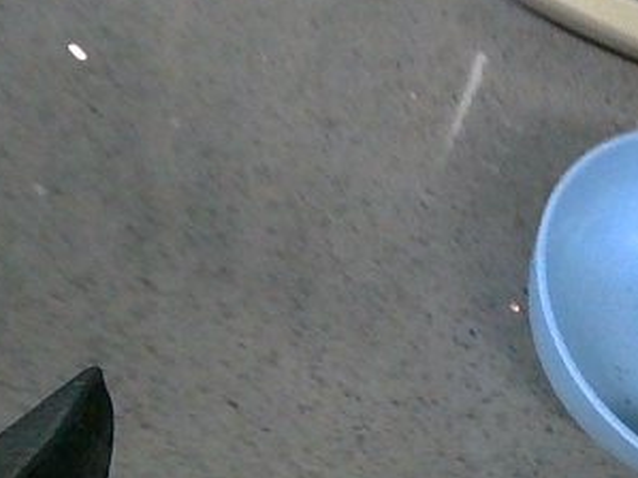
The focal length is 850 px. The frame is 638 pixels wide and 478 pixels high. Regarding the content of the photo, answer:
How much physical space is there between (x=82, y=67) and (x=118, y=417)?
0.149 m

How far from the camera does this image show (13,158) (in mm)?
328

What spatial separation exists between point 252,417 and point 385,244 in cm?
8.5

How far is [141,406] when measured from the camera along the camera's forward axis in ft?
0.941

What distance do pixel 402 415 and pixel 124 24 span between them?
202 mm

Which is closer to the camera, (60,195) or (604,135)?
(60,195)

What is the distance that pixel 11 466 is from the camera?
8.2cm

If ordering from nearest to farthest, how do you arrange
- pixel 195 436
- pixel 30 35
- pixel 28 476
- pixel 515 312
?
1. pixel 28 476
2. pixel 195 436
3. pixel 515 312
4. pixel 30 35

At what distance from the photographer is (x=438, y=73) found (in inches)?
14.84

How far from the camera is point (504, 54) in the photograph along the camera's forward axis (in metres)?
0.388

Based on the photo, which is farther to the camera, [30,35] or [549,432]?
[30,35]

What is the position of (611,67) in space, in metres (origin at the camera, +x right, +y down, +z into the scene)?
(0.138, -0.081, 0.392)

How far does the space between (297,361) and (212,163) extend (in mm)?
88

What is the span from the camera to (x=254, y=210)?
32.9cm

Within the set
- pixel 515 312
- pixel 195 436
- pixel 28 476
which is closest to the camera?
pixel 28 476

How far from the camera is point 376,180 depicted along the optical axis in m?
0.344

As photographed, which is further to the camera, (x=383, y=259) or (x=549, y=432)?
(x=383, y=259)

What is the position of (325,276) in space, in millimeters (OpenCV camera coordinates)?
(3, 14, 319)

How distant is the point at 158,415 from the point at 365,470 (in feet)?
0.233

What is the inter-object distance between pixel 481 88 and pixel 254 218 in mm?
123

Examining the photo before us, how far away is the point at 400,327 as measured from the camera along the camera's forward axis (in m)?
0.313

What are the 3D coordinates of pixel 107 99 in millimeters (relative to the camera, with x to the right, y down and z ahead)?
(-84, -56, 347)

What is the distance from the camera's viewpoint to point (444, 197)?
344mm
